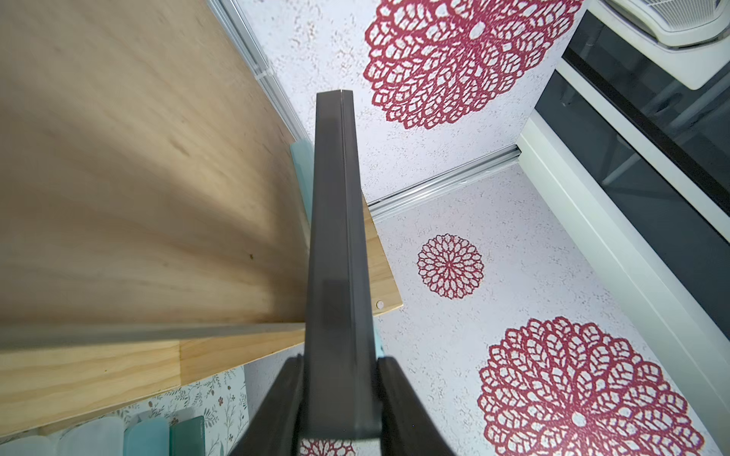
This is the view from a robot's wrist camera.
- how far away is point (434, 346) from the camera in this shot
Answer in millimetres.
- 656 mm.
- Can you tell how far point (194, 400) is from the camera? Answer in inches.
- 21.0 in.
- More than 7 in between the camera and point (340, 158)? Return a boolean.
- False
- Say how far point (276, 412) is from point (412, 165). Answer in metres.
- 0.657 m.
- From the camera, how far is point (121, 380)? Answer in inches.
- 9.4 in.
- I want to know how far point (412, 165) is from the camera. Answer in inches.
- 26.2 in.
